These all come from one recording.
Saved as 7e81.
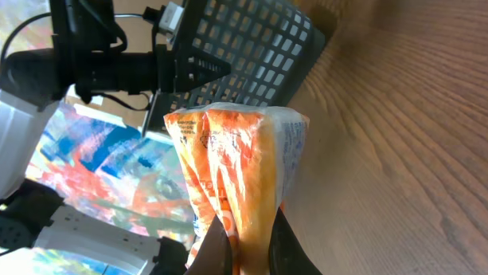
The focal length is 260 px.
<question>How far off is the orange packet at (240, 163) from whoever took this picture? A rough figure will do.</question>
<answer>About 76 millimetres.</answer>
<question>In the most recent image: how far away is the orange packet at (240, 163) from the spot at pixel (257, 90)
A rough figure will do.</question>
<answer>About 485 millimetres.</answer>
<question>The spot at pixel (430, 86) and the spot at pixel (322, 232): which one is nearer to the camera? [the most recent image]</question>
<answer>The spot at pixel (430, 86).</answer>
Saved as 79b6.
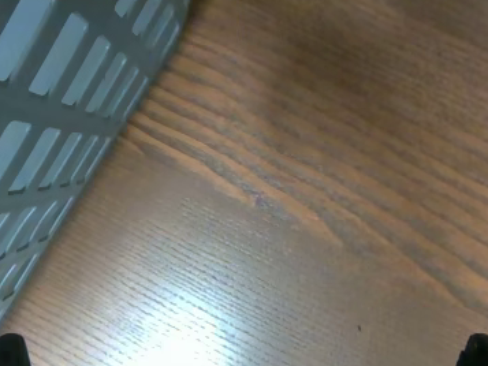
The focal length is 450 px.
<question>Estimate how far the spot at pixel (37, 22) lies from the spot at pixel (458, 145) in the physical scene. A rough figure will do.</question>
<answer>About 237 millimetres.</answer>
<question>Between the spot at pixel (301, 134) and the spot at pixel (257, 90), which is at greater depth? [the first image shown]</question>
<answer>The spot at pixel (257, 90).</answer>
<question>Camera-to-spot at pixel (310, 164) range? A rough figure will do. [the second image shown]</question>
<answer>About 274 millimetres.</answer>
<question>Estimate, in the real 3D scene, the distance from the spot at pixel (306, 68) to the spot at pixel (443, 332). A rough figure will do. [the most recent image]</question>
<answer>About 181 millimetres.</answer>
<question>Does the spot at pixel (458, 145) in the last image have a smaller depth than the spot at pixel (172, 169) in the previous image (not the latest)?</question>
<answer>Yep.</answer>
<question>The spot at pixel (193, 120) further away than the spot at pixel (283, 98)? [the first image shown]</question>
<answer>Nope.</answer>
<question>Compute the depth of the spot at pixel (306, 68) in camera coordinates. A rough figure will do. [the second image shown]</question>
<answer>About 275 millimetres.</answer>
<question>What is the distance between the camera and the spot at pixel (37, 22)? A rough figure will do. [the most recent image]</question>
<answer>About 117 millimetres.</answer>
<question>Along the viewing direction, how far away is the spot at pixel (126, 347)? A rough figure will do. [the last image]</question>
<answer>About 281 millimetres.</answer>
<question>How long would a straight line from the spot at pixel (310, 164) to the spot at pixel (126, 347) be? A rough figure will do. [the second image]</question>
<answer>About 166 millimetres.</answer>
